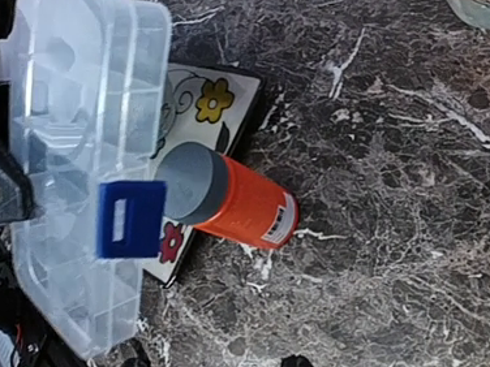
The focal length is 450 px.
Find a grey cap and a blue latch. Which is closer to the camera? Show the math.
Grey cap: pixel (192, 169), depth ≈ 27.5 cm
Blue latch: pixel (130, 207), depth ≈ 12.7 cm
Depths: 12.7 < 27.5
Answer: blue latch
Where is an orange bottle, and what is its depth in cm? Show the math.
Position in the image: (220, 198)
Opposite edges: (210, 232), (242, 165)
Size in the image = √((242 − 210)² + (232 − 165)²) = 74 px
Physical size ≈ 4.8 cm
Depth = focal length × physical size ÷ size in the image = 450 × 4.8 ÷ 74 = 29.2 cm
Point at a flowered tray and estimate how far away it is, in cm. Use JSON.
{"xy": [213, 100], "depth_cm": 43.5}
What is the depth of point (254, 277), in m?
0.343
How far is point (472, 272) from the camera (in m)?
0.238
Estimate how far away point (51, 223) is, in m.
0.147
